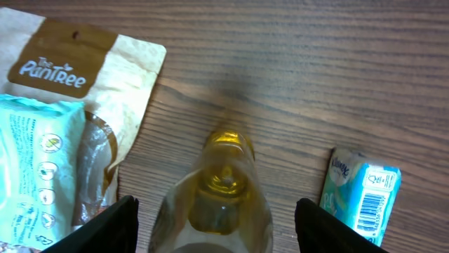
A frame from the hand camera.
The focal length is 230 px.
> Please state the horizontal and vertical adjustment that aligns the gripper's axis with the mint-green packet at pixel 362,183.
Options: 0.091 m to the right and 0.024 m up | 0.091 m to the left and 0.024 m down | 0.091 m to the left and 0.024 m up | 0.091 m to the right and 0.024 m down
0.091 m to the right and 0.024 m down
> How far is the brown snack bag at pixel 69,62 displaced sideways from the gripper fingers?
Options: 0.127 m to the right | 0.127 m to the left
0.127 m to the left
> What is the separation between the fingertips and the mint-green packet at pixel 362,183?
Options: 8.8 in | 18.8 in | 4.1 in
4.1 in
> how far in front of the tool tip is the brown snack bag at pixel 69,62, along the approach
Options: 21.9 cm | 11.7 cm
11.7 cm
